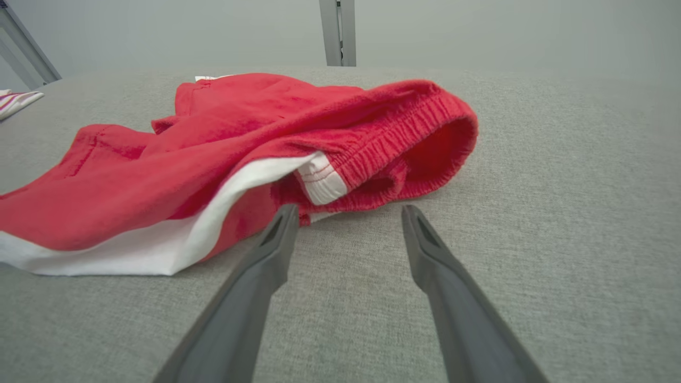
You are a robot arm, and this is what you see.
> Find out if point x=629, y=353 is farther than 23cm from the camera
No.
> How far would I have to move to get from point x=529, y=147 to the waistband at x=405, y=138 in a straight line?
13.6cm.
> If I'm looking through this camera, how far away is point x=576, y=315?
11.8cm.
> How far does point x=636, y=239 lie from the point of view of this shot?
14.1cm.
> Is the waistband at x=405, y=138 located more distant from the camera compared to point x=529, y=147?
No.
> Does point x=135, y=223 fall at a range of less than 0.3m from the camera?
Yes.
